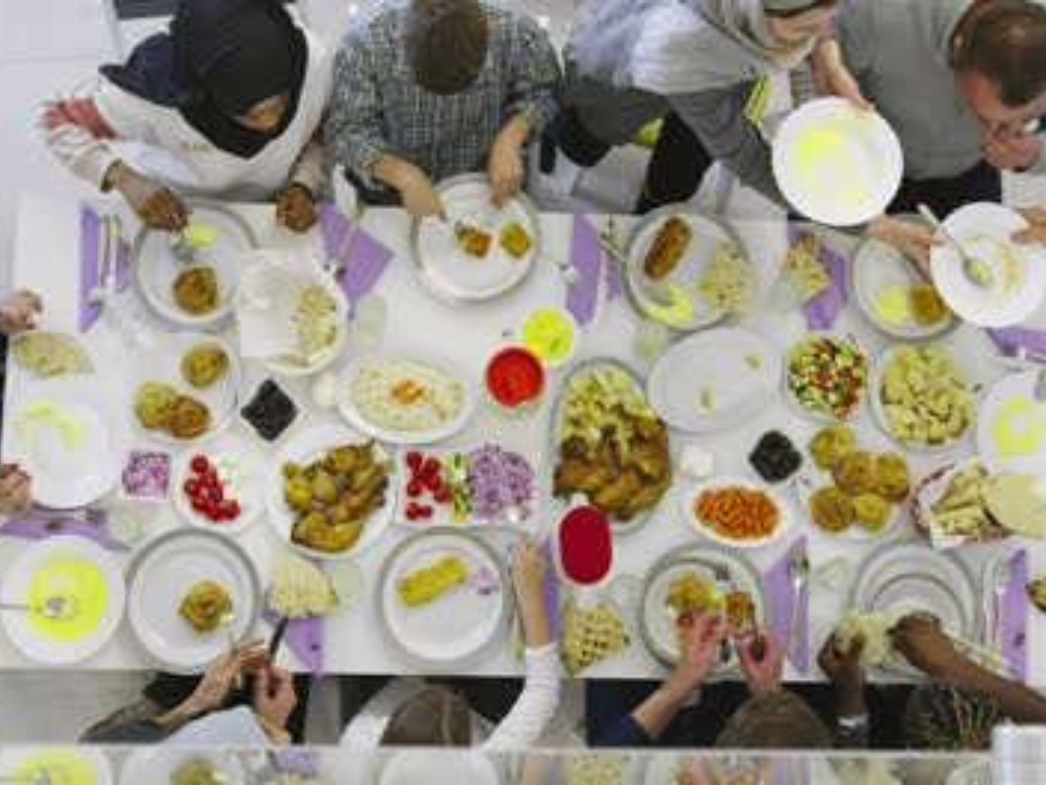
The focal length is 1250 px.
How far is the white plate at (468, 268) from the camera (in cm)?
270.3
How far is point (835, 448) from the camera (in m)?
2.64
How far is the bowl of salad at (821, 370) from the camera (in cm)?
265.8
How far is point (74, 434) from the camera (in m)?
2.58
